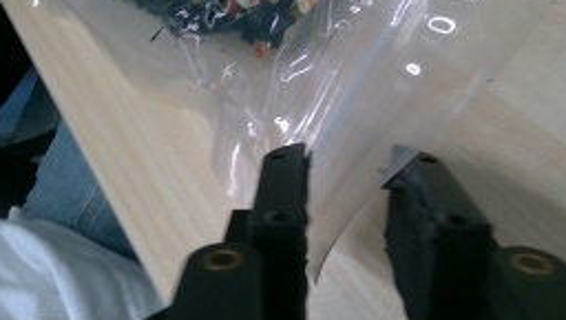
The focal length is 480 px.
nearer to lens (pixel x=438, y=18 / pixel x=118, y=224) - Pixel x=438, y=18.
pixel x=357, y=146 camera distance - 9.9 centimeters.
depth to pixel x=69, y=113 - 19.6 centimeters.
